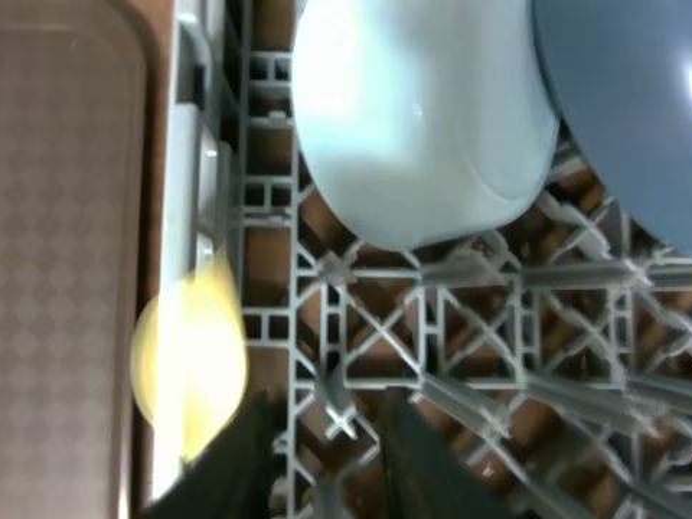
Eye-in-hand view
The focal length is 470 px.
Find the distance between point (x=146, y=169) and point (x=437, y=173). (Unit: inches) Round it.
About 7 inches
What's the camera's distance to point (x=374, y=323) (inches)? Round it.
About 9 inches
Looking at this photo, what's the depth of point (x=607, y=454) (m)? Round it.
About 0.24 meters
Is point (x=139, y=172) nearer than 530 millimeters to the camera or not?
Yes
